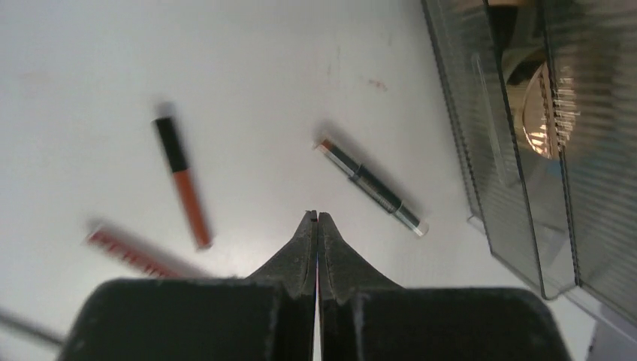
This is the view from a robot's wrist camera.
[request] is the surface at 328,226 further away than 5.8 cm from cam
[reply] Yes
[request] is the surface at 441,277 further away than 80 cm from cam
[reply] No
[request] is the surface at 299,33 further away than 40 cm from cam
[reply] No
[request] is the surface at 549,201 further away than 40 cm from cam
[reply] No
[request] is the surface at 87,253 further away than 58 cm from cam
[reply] No
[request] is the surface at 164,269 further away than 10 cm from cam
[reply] Yes
